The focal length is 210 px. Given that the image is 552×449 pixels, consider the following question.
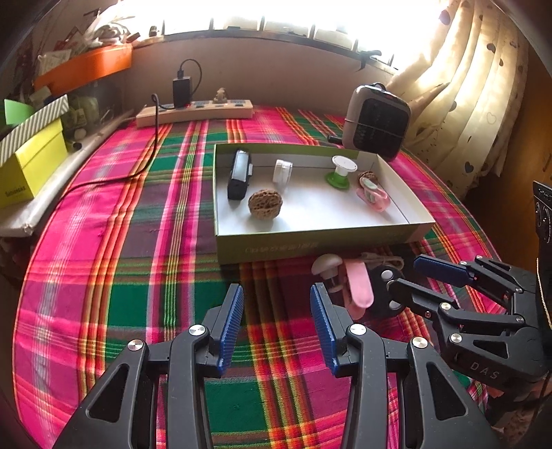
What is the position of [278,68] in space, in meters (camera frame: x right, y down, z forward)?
(0.006, -0.456, 0.455)

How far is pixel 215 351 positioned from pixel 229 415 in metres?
0.073

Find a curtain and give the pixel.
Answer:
(476, 86)

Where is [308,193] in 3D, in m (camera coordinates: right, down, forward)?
(0.038, -0.049, 0.246)

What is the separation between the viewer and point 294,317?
149mm

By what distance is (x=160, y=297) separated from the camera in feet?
0.460

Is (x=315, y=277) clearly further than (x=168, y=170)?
No

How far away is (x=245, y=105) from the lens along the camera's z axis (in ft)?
1.287

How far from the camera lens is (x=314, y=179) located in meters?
0.268

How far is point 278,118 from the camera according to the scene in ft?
1.399

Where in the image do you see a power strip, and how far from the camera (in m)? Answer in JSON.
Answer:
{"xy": [193, 111], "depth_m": 0.355}

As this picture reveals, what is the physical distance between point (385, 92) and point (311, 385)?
0.405 metres

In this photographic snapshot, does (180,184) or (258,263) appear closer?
(258,263)

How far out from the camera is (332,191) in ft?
0.843

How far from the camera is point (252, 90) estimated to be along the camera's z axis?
496mm

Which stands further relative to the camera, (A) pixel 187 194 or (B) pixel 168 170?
(B) pixel 168 170

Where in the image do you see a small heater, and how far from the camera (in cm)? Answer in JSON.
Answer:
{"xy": [376, 121], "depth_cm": 29.5}

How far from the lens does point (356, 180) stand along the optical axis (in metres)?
0.286

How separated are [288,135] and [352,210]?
21.0cm

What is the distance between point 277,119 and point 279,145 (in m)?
0.224
